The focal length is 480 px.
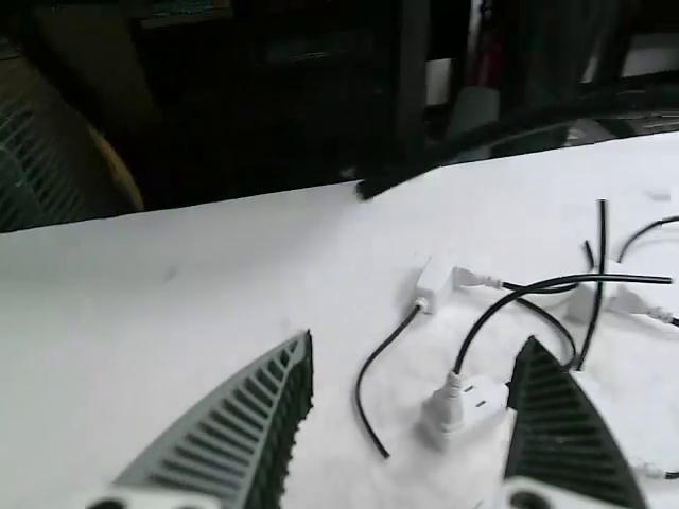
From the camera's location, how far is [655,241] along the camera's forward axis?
416 mm

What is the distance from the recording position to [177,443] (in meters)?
0.087

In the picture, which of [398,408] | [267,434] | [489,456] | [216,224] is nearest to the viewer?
[267,434]

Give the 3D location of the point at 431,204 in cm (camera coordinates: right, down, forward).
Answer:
(9.6, -5.4, 50.0)

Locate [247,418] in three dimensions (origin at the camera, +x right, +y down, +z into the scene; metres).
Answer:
(-0.018, 0.032, 0.095)

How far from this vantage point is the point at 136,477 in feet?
0.261

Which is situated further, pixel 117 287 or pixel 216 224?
pixel 216 224

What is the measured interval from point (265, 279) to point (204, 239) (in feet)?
0.334

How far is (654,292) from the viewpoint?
37.0cm

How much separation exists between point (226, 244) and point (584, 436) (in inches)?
16.82

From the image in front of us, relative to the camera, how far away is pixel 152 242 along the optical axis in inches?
19.61

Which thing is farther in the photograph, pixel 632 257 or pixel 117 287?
pixel 117 287

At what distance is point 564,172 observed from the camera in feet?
1.704

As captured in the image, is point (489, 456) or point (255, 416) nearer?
point (255, 416)

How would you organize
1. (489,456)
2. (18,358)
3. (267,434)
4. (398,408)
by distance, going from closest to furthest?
1. (267,434)
2. (489,456)
3. (398,408)
4. (18,358)

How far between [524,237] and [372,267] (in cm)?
14.3

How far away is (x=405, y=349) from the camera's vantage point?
352mm

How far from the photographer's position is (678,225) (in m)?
0.429

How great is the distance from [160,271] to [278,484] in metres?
0.399

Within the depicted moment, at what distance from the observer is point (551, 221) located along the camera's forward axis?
1.494ft

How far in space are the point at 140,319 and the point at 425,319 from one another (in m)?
0.239

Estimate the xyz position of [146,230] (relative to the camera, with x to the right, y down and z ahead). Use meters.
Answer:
(-0.207, -0.027, 0.517)

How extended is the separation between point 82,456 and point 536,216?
421mm
